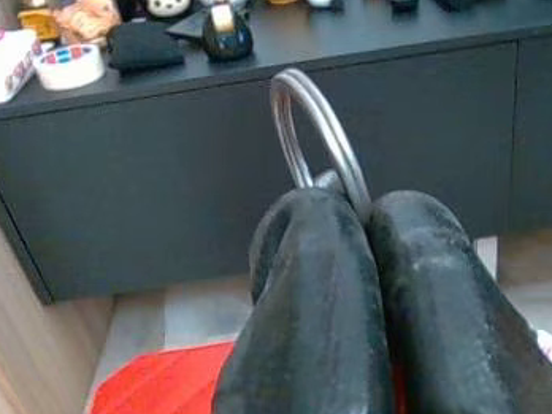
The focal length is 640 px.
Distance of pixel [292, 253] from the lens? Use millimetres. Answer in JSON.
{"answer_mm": 71}
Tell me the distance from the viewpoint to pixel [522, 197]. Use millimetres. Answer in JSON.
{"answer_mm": 954}
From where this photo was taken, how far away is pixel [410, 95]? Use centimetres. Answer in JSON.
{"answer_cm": 87.4}
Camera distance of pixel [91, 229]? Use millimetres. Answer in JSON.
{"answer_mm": 982}
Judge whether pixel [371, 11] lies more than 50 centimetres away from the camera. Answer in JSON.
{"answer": true}
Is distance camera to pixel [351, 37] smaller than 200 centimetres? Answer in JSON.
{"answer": true}
